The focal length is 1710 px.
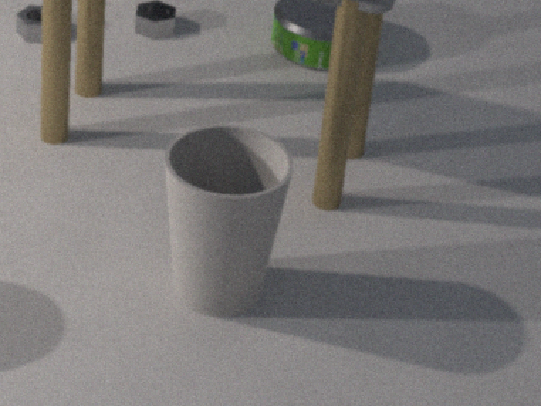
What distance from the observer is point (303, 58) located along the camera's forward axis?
4.528ft

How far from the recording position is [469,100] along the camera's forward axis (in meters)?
1.371

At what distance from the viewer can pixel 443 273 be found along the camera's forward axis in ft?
3.882

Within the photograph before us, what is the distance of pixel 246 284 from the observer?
1.110 m

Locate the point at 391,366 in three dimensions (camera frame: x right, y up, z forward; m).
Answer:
(0.077, -0.105, 1.098)

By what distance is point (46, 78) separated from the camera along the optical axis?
1.236m

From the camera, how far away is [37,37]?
1379 mm

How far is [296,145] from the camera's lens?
1295 millimetres

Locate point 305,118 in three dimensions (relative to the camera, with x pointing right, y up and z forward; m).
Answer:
(0.028, 0.065, 1.327)

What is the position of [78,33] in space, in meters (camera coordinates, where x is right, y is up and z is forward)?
(-0.145, 0.128, 1.294)

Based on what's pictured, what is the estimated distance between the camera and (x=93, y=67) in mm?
1308

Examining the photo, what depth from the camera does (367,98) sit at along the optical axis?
1258 mm
